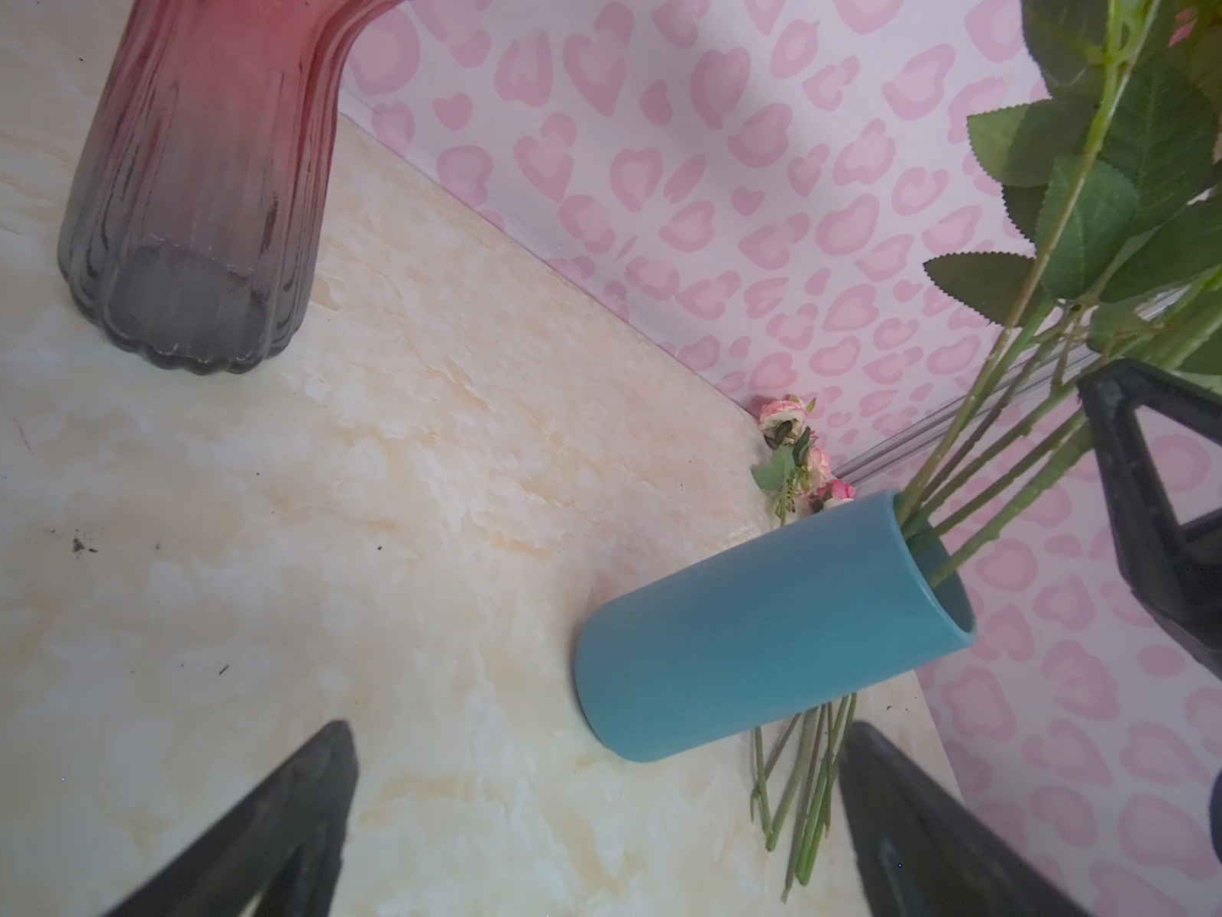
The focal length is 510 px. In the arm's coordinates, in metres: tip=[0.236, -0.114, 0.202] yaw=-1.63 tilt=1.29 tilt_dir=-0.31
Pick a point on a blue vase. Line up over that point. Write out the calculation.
Blue vase: pixel (813, 613)
Where the gripper would land: (268, 864)
Offset right in the image ≈ 0.156 m
Offset up in the image ≈ 0.082 m
Image right, in the arm's axes = (cos(yaw), sin(yaw)) = (cos(-1.63), sin(-1.63)) = (-0.059, -0.998)
Image up, in the arm's axes = (-sin(yaw), cos(yaw)) = (0.998, -0.059)
Move = offset right * image right + offset up * image up = 0.156 * (-0.059, -0.998) + 0.082 * (0.998, -0.059) = (0.073, -0.161) m
New position = tip + move = (0.236, -0.114) + (0.073, -0.161) = (0.309, -0.275) m
Length of the move = sqrt(0.073^2 + (-0.161)^2) = 0.177 m
Lined up before the move (within 0.02 m)? 0.177 >= 0.02, so no
